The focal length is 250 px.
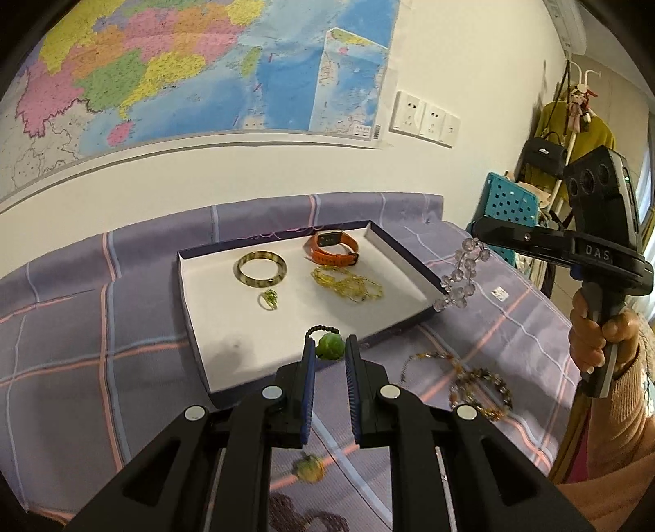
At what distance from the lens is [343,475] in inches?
5.84

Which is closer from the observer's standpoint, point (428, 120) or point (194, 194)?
point (194, 194)

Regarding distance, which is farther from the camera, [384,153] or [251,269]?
[384,153]

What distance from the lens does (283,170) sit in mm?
367

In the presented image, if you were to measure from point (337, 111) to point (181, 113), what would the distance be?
24.1 centimetres

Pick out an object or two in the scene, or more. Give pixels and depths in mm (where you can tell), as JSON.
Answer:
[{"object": "green bead pendant", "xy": [330, 347], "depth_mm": 125}, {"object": "yellow bead bracelet", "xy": [348, 285]}, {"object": "purple plaid cloth", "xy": [82, 336]}, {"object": "orange watch", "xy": [334, 248]}, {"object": "white-lined navy tray", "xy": [229, 327], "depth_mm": 233}, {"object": "small ring", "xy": [269, 299]}]

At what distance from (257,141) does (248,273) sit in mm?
195

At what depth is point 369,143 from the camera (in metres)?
0.416

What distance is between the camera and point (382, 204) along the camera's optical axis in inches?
19.80

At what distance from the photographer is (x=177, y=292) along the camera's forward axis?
0.827 ft

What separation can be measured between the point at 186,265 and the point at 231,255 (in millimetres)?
59

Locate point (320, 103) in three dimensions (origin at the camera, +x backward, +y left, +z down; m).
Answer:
(-0.317, 0.011, -0.278)

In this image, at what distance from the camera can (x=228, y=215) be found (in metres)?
0.341

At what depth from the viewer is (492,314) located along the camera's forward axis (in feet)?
1.057

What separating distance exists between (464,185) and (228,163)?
0.718 metres

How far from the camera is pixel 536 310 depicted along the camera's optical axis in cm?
35.1

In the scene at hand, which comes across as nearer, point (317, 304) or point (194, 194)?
point (317, 304)

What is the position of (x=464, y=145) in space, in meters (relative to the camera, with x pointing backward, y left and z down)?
(-0.563, -0.390, -0.392)
